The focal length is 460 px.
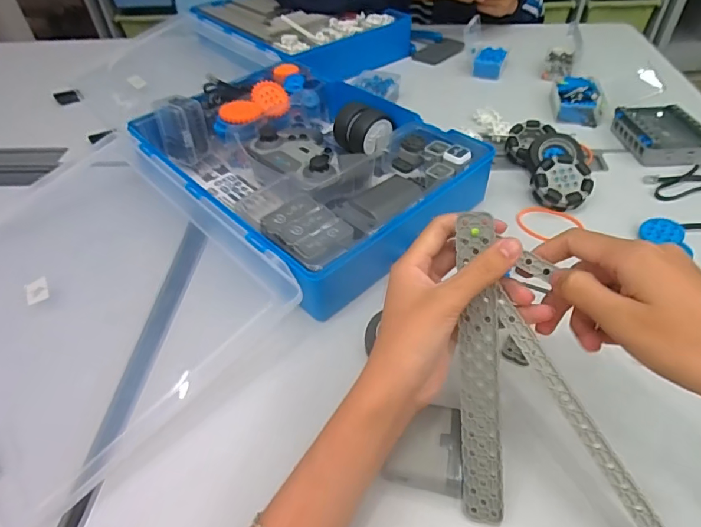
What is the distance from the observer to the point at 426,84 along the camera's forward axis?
2.491 feet

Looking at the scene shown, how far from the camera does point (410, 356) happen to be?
0.902 ft

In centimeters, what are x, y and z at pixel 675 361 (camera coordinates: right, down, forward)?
(16.1, 4.8, 22.7)

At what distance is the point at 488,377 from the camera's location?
30.0 centimetres

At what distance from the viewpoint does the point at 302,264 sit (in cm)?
39.4

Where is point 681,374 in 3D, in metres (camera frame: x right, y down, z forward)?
(0.163, 0.054, 0.226)

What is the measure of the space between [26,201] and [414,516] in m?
0.505

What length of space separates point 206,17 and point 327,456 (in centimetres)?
86.0

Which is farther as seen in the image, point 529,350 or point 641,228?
point 641,228

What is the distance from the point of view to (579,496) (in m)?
0.312

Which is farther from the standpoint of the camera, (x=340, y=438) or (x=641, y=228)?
(x=641, y=228)

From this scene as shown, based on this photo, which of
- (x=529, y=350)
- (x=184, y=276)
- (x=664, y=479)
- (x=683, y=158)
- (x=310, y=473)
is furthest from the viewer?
(x=683, y=158)

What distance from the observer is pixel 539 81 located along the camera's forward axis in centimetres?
74.0

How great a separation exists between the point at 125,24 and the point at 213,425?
2.255 metres

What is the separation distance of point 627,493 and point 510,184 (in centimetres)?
36.9

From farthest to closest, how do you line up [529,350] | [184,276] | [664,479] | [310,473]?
1. [184,276]
2. [664,479]
3. [529,350]
4. [310,473]

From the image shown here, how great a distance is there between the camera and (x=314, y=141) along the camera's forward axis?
0.552 m

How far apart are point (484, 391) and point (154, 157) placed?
1.366 ft

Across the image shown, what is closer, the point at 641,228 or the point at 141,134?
the point at 641,228

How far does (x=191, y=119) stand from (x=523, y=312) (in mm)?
439

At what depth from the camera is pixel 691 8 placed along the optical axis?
1985mm

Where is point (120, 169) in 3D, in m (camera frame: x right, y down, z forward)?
(-0.263, -0.108, 0.526)

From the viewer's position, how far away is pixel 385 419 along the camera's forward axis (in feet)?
0.893
